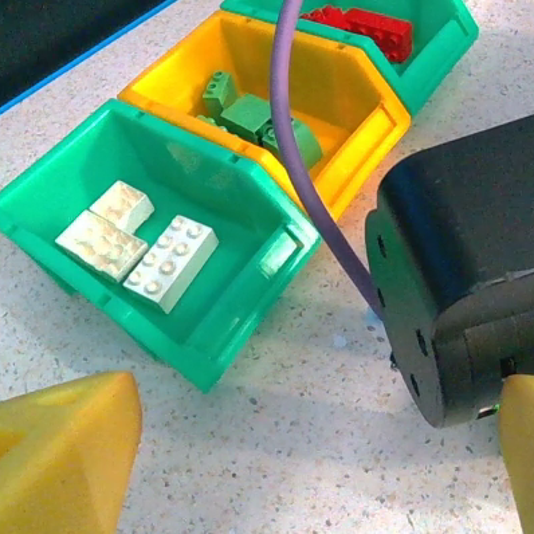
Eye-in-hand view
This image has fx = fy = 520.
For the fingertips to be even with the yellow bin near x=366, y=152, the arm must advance 28.1 cm.
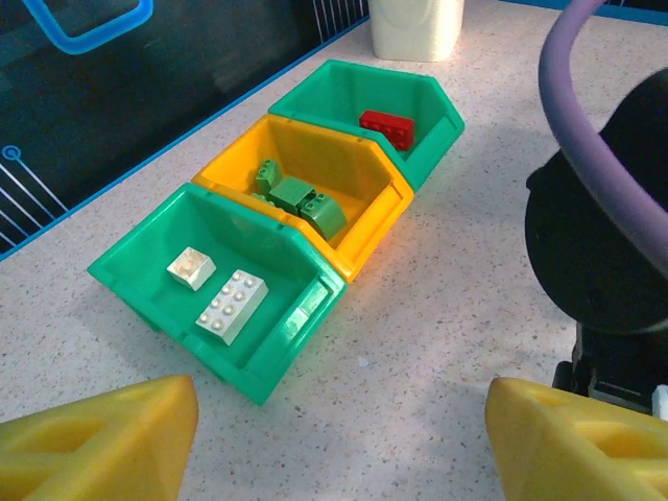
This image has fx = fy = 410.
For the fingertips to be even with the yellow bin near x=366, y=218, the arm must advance 27.6 cm.
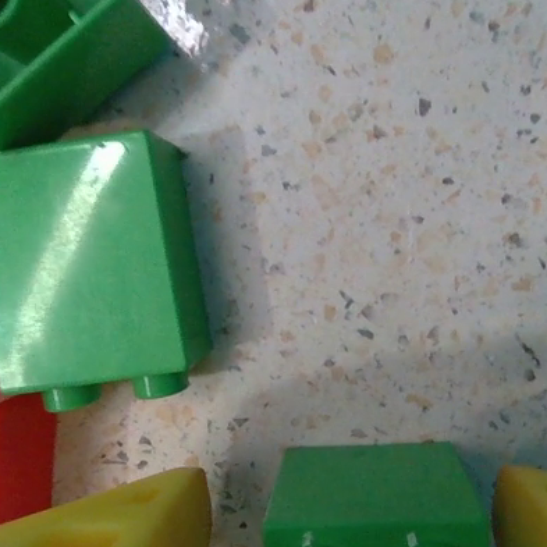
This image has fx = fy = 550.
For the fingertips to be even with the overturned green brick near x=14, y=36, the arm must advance 2.0 cm.
